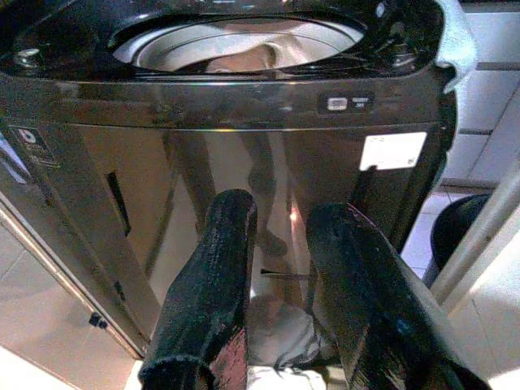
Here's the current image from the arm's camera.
Measured across, the white label seen at (x=393, y=150) comes to 5.6 centimeters.
From the lens, the white label seen at (x=393, y=150) is about 31.5 centimeters away.
